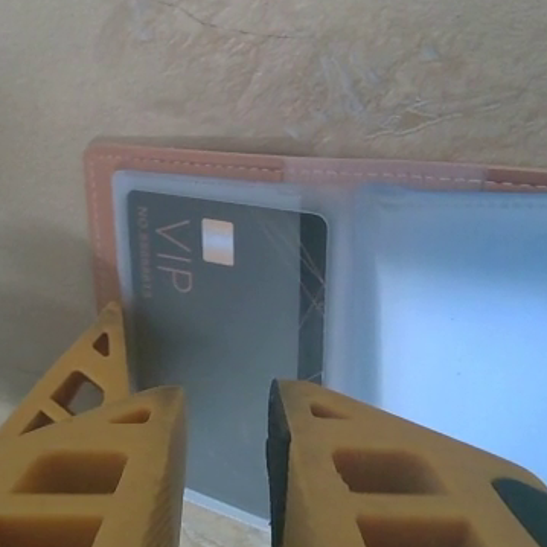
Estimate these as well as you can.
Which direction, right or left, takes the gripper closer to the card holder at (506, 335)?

right

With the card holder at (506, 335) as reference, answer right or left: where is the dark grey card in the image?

left

